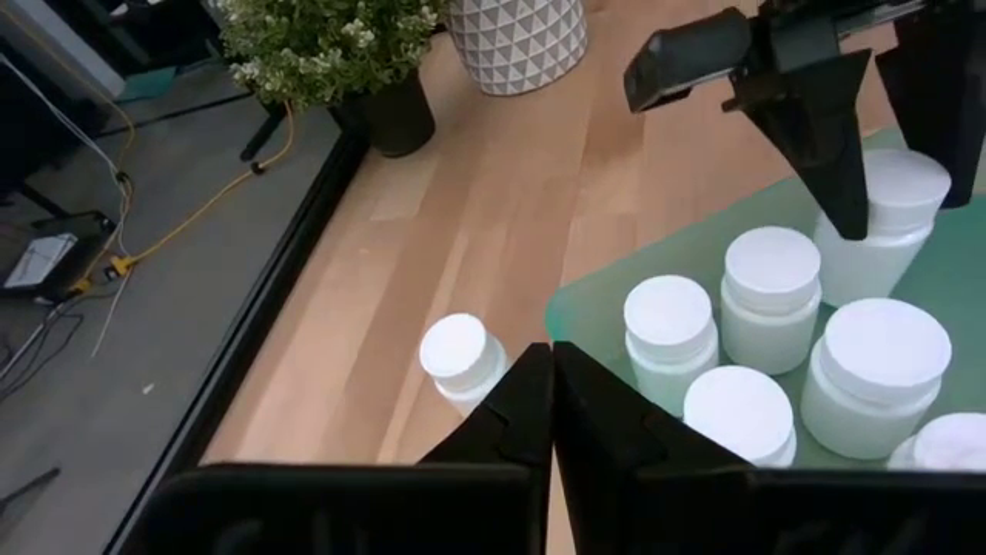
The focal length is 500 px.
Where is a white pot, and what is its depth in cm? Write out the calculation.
Location: (518, 37)
Endpoints: (456, 47), (584, 47)
Apparent size = 584 - 456 = 128 px
Real size: about 12.2 cm
Depth = focal length * real size / apparent size = 500 * 12.2 / 128 = 47.7 cm
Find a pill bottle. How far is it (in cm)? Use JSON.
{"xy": [882, 353], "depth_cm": 16.7}
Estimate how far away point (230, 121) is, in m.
3.064
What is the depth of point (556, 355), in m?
0.100
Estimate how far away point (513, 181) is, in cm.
40.8
